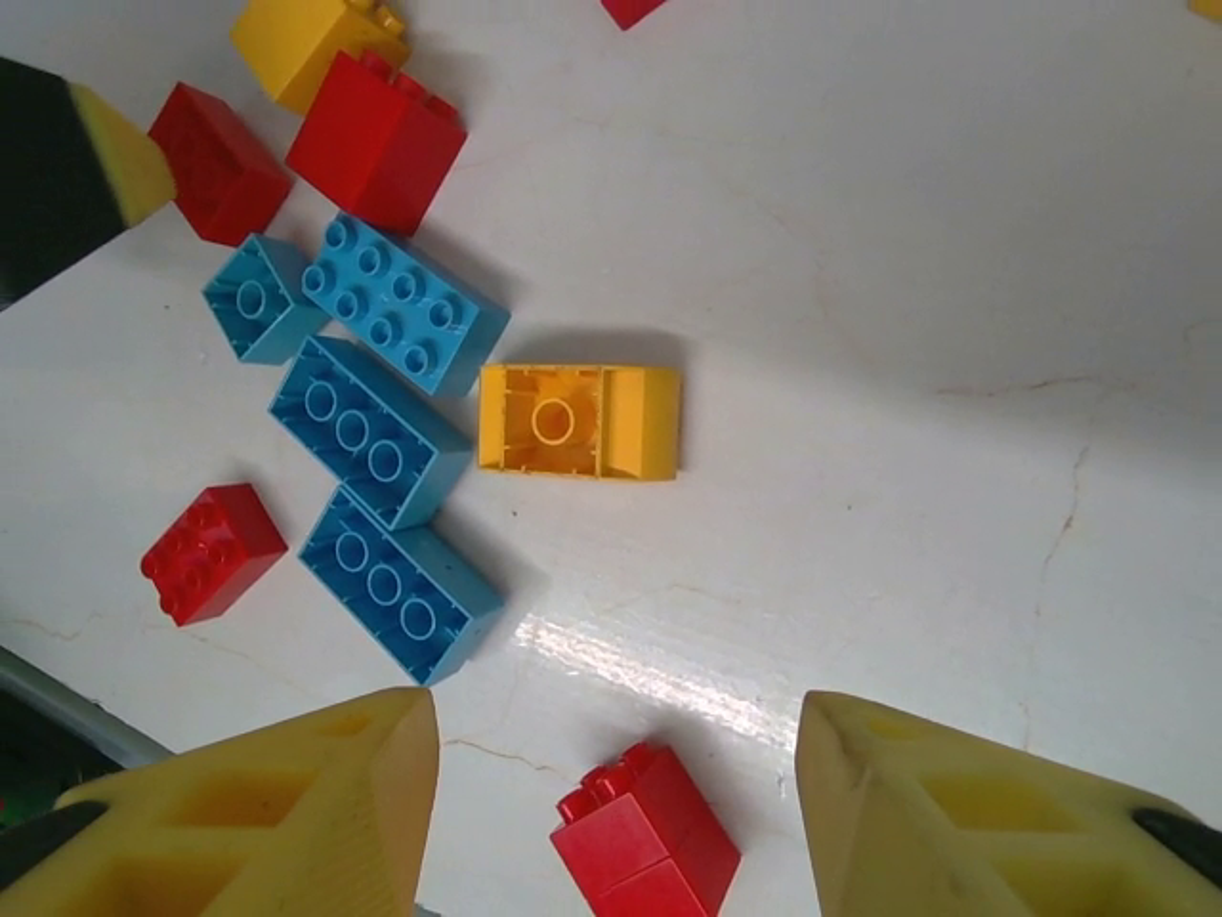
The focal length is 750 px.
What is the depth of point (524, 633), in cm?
24.3
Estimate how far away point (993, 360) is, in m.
0.19
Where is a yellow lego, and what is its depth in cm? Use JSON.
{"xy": [579, 421], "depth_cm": 21.0}
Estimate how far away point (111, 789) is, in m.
0.07
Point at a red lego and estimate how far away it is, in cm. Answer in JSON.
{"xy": [222, 543], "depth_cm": 26.7}
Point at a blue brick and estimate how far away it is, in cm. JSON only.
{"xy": [430, 325], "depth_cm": 22.3}
